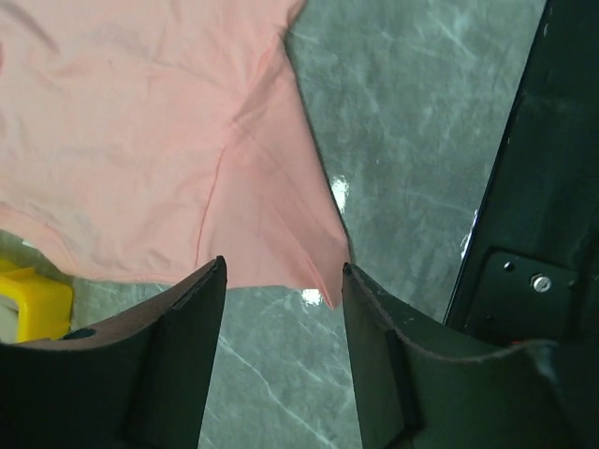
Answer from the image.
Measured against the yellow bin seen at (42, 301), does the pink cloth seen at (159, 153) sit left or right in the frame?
right
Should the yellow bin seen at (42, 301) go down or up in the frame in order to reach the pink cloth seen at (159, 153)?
up
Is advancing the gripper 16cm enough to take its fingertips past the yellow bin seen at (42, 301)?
yep
